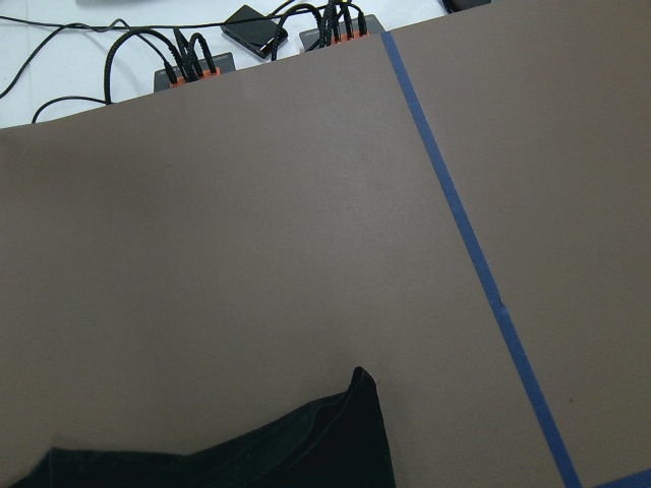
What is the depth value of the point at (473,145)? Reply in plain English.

Along the camera's viewing axis, the point at (473,145) is 389 mm out.

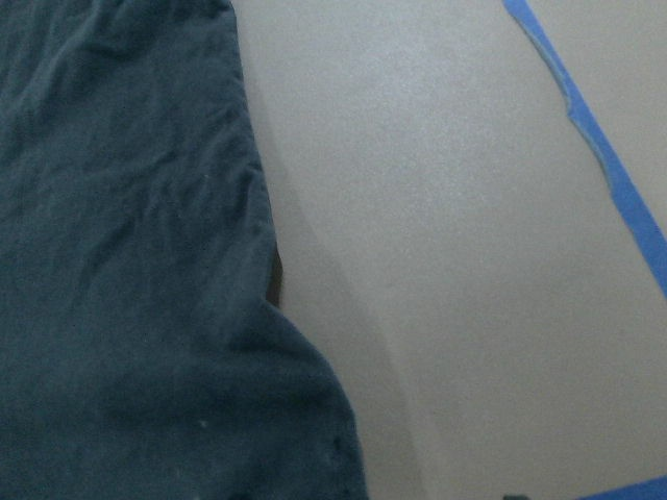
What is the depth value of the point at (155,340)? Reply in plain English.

Along the camera's viewing axis, the point at (155,340) is 203 mm out.

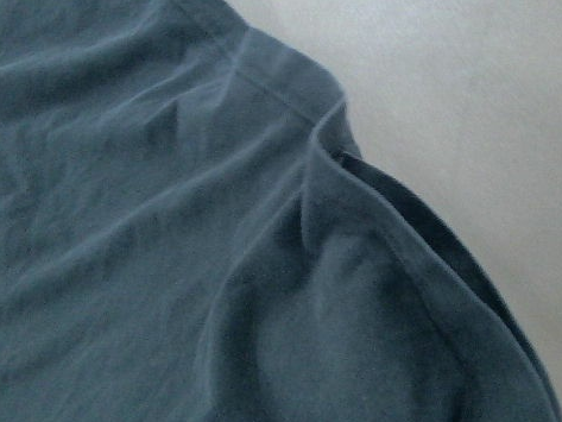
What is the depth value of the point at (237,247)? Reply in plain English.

Along the camera's viewing axis, the point at (237,247) is 274 mm out.

